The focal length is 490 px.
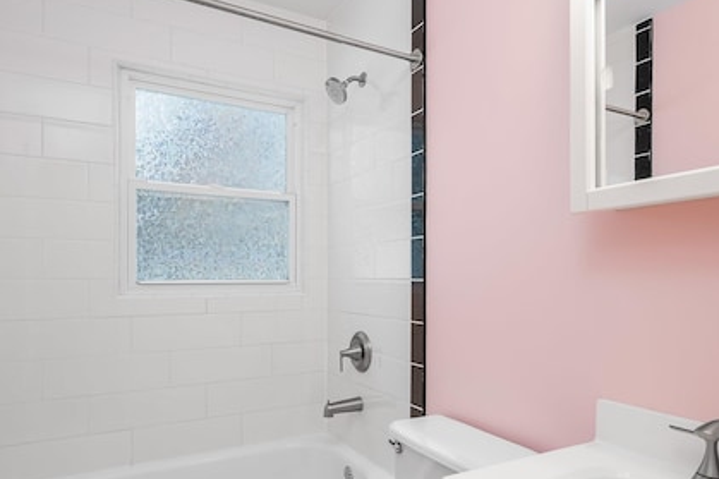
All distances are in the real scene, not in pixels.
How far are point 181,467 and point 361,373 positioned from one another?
894mm

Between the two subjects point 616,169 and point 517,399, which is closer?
point 616,169

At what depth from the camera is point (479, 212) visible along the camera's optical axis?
159 cm

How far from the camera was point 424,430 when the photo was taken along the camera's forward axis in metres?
1.49

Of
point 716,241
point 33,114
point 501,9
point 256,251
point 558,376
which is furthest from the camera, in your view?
point 256,251

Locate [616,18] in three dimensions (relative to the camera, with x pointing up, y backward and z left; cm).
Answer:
(48, -116, -57)

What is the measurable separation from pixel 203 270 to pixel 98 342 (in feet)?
1.76

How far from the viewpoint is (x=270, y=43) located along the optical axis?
8.15 ft

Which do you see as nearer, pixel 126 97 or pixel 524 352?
pixel 524 352

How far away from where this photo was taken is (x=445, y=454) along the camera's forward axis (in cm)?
130

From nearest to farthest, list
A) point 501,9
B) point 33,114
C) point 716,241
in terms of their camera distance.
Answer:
point 716,241, point 501,9, point 33,114

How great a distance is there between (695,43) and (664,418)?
29.9 inches

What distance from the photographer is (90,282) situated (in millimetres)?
2024

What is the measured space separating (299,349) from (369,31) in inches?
59.4

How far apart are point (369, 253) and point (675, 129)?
1.32 metres

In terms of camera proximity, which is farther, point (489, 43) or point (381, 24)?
point (381, 24)

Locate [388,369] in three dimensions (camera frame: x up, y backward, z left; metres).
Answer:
(-0.55, -2.00, -0.12)

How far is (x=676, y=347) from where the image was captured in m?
1.03

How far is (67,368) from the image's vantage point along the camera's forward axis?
1.95 m

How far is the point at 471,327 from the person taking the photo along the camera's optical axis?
5.23 ft

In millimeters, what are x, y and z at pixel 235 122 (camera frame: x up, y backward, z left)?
(556, -2461, 603)

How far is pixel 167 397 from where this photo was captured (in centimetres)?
212

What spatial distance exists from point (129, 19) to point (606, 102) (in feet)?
6.40
